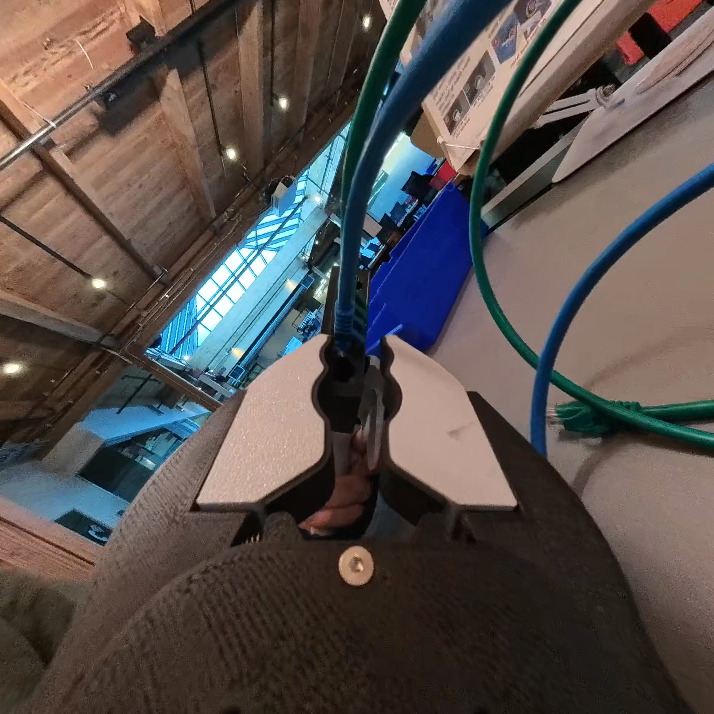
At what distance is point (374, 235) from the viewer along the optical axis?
3.182 m

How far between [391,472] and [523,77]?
18.9 cm

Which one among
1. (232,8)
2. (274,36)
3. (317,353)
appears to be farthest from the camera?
(274,36)

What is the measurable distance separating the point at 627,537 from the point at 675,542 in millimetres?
13

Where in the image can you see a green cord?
(481, 272)

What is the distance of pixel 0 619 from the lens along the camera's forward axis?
253 millimetres

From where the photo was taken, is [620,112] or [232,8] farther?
[232,8]

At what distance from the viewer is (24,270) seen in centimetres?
298.4

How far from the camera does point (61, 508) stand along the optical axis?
3659 mm

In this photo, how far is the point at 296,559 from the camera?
2.00 inches

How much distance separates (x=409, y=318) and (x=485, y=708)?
35.8 centimetres

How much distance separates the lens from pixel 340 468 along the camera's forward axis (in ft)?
0.710

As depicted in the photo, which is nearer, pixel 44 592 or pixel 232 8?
pixel 44 592

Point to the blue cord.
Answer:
(349, 247)

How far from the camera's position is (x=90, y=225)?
3304 mm

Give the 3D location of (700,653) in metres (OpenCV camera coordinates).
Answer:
(0.094, 0.081, 0.082)

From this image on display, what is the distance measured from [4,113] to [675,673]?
11.965ft

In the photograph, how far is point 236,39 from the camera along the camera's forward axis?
339.7 cm

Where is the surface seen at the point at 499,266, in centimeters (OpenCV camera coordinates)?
(17.8, -11.4, 37.5)
